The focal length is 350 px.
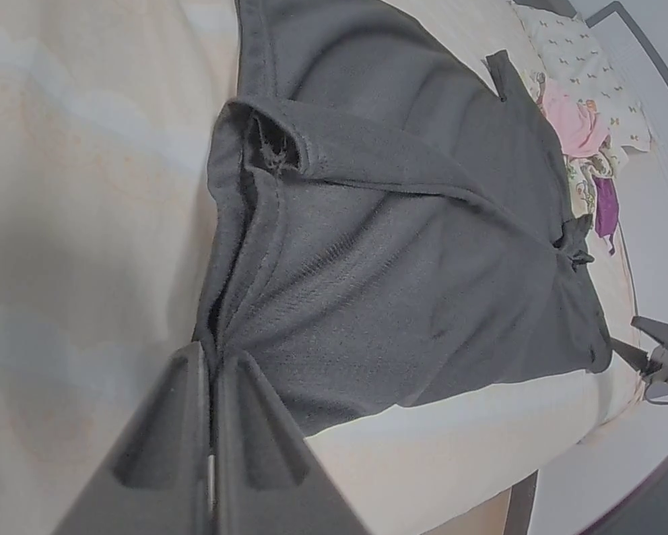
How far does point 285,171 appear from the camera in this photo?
13.0 cm

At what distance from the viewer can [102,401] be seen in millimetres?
81

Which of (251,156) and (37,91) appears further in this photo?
(251,156)

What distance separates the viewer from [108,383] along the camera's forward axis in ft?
0.270

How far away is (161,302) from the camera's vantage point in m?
0.096

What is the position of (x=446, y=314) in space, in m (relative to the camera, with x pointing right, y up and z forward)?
(0.061, -0.026, 0.201)

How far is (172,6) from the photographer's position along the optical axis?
0.361 ft

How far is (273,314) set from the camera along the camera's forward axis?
4.62 inches

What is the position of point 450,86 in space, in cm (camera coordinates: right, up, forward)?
(10.5, 14.1, 27.2)

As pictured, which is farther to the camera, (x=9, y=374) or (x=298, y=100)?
(x=298, y=100)

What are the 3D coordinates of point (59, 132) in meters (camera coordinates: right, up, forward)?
(-0.081, 0.038, 0.077)

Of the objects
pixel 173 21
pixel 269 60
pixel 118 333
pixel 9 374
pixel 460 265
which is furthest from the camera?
pixel 460 265

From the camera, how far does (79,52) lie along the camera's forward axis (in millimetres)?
82

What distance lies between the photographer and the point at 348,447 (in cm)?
14.3

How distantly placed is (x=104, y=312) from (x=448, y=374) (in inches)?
7.02

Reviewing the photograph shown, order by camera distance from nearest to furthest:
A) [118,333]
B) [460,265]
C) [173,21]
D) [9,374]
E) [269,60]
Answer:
[9,374]
[118,333]
[173,21]
[269,60]
[460,265]

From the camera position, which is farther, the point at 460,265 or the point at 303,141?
the point at 460,265

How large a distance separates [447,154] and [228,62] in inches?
6.02

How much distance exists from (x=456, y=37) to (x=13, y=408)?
528 mm

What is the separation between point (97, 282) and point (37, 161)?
41 mm

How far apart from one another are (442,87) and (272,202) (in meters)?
0.216

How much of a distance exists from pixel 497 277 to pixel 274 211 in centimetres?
18.9

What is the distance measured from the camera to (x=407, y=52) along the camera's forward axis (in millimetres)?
230
